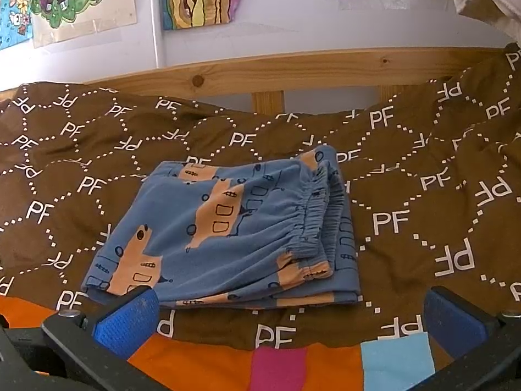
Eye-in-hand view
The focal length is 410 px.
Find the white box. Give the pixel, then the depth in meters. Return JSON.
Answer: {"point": null, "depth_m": null}
Give me the range from the camera to the folded pants located at (232,235). Answer in meters. Roughly is fine. Return JSON.
Answer: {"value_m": 0.35}
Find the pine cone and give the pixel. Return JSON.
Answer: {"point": null}
